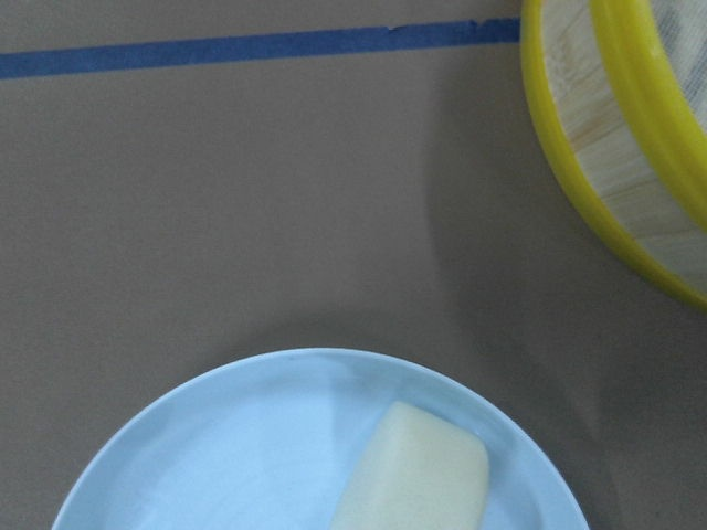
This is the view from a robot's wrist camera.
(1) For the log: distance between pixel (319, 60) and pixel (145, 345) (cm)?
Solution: Looks like 12.3 centimeters.
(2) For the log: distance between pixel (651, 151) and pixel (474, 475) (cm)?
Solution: Looks like 10.4 centimeters.
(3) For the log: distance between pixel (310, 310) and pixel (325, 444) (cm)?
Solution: Looks like 4.7 centimeters.
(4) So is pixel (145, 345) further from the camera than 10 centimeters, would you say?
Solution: Yes.
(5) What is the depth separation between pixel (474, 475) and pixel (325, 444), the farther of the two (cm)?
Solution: 2.6 centimeters behind.
